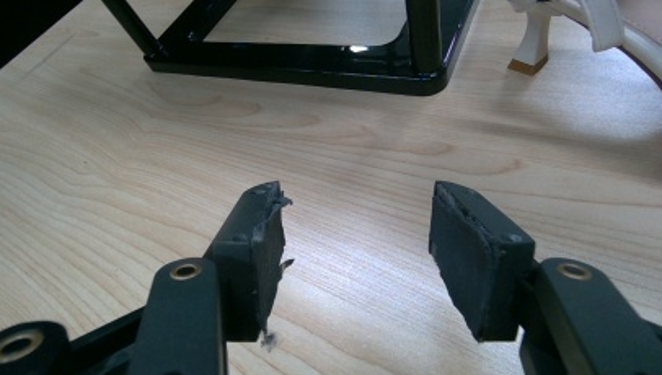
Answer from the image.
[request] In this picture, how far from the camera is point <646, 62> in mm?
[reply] 135 mm
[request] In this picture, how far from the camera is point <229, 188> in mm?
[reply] 217 mm
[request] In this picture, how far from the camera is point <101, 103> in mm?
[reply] 320 mm
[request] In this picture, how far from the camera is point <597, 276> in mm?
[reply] 65 mm
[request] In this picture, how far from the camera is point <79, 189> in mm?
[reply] 260 mm
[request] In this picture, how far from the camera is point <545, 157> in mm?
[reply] 169 mm
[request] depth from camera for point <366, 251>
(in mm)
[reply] 169 mm
